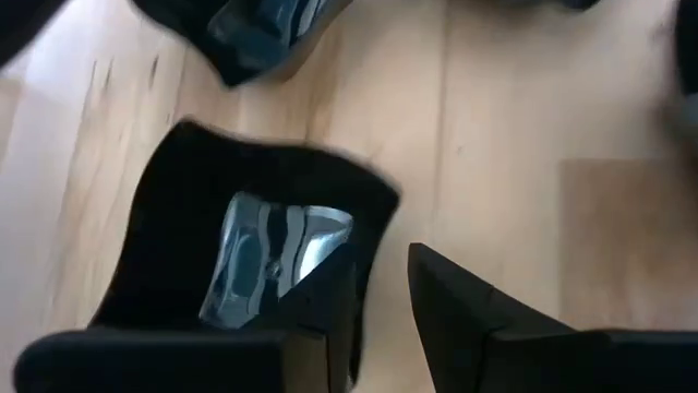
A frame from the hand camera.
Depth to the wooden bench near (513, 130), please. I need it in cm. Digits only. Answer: 13.3
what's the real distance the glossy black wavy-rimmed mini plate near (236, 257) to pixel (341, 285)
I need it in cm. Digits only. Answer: 7.8
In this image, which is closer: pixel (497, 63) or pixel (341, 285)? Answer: pixel (341, 285)
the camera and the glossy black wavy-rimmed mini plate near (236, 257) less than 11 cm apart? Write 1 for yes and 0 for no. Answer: 0
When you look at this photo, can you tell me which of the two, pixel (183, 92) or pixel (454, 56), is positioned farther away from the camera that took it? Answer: pixel (183, 92)
